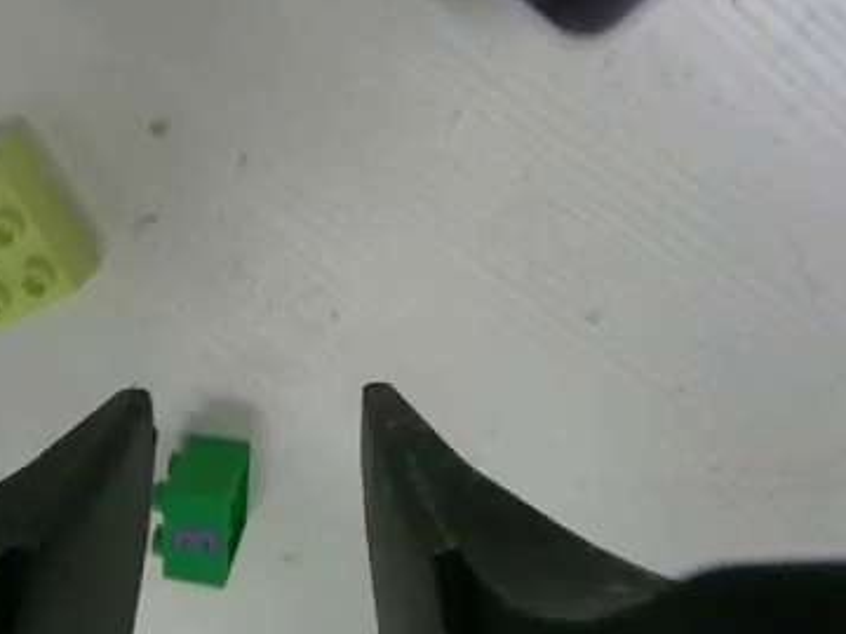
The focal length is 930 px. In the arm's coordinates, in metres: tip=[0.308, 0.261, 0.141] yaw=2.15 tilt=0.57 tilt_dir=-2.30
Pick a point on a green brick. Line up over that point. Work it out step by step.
Green brick: pixel (203, 513)
Where the gripper would land: (336, 226)
Error right in the image ≈ -0.035 m
Error up in the image ≈ -0.079 m
Image right, in the arm's axes = (cos(yaw), sin(yaw)) = (cos(2.15), sin(2.15)) = (-0.547, 0.837)
Image up, in the arm's axes = (-sin(yaw), cos(yaw)) = (-0.837, -0.547)
Move = error right × image right + error up × image up = -0.035 × (-0.547, 0.837) + (-0.079) × (-0.837, -0.547) = (0.085, 0.014) m
New position = tip + move = (0.308, 0.261) + (0.085, 0.014) = (0.393, 0.275) m
Distance to move = √(0.085² + 0.014²) = 0.086 m
Lined up before moving (within 0.02 m)? 0.086 ≥ 0.02, so no
